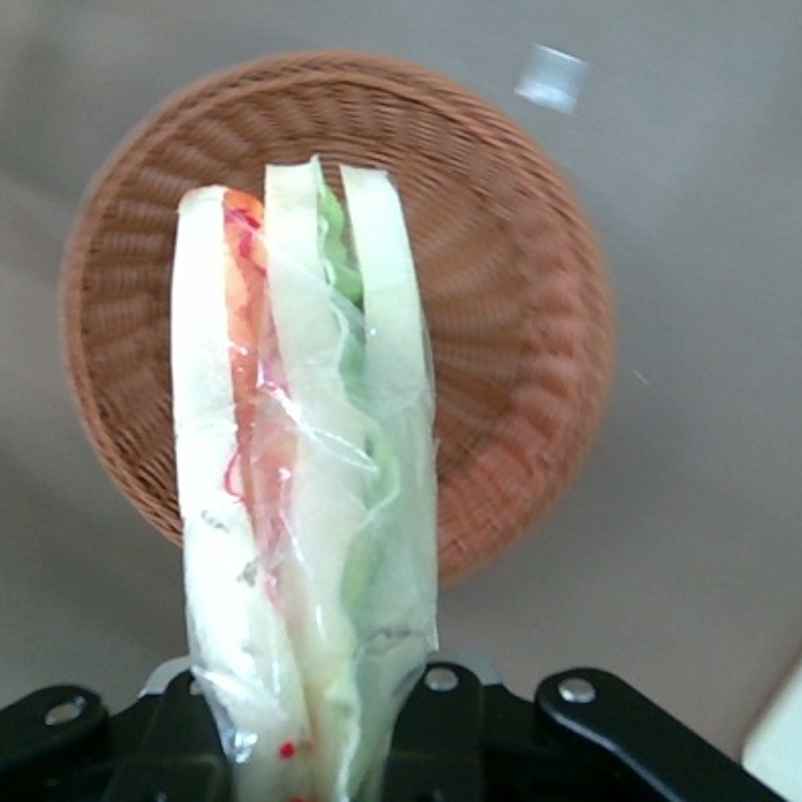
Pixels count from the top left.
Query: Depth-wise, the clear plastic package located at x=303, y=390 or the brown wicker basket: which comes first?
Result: clear plastic package
